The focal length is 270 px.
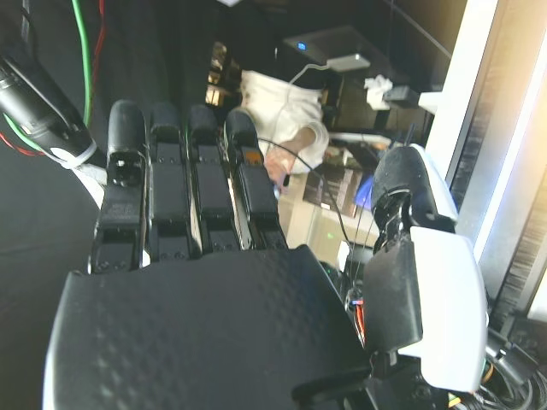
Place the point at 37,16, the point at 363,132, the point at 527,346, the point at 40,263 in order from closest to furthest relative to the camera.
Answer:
the point at 527,346
the point at 37,16
the point at 40,263
the point at 363,132

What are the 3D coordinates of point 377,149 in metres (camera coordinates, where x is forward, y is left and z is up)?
(1.458, -0.539, 0.389)

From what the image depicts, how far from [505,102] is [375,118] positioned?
1.15m

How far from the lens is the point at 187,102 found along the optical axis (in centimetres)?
77.5

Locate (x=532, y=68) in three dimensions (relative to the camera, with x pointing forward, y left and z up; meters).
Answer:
(0.298, -0.298, 0.179)

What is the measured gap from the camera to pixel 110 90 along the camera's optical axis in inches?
24.12

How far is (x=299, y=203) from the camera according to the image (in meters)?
2.20

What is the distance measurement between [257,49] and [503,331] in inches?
44.77

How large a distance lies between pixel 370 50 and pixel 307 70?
18.60 inches

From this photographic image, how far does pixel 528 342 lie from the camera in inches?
11.49

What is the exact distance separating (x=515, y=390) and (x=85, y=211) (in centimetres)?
86.3

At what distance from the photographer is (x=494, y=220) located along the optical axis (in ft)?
1.09

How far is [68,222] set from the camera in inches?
26.35

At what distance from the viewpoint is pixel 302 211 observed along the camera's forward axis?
7.143 ft

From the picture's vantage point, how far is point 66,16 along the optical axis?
1.663 ft

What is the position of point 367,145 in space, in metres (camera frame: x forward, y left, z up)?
(1.470, -0.488, 0.410)

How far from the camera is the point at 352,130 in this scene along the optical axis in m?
1.48

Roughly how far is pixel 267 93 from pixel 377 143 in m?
0.63

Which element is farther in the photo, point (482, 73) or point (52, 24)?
point (52, 24)

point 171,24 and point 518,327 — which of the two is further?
point 171,24

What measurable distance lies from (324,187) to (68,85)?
170.0 cm

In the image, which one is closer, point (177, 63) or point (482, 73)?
point (482, 73)

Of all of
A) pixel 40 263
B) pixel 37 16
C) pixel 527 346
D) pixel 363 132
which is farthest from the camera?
pixel 363 132
